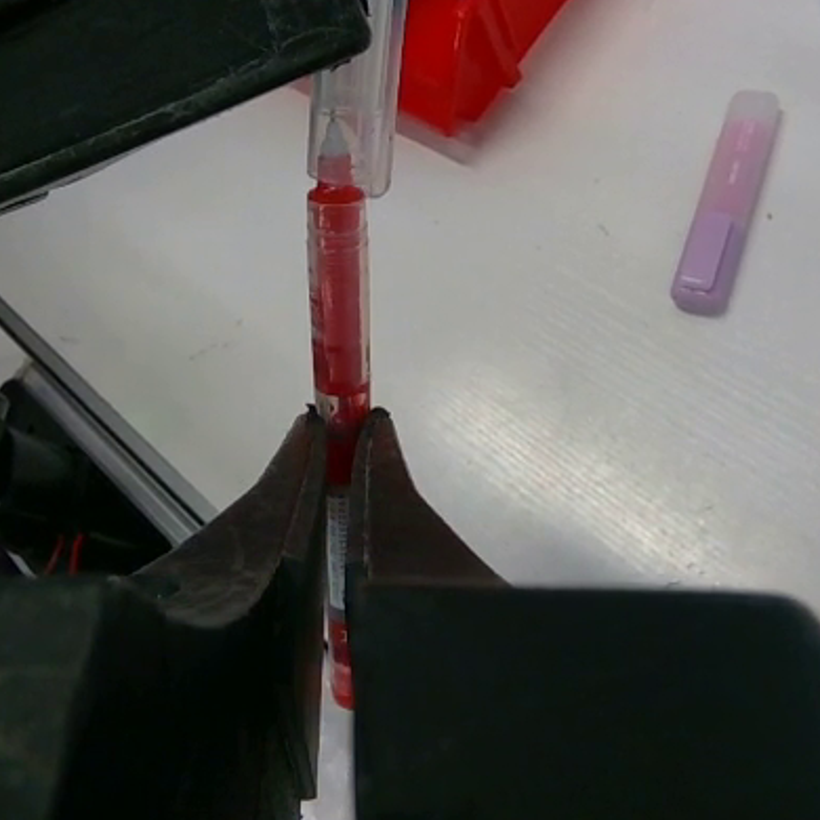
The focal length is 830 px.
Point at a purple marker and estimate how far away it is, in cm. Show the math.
Pixel: (707, 270)
Edge pixels: (703, 195), (753, 210)
Apparent span = √((753 − 703)² + (210 − 195)²) = 52 px
Real span ≈ 2.4 cm
Distance from the camera = focal length × real span ÷ apparent span = 830 × 2.4 ÷ 52 = 38.3 cm
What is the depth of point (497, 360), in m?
0.416
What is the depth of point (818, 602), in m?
0.316
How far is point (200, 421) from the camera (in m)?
0.478
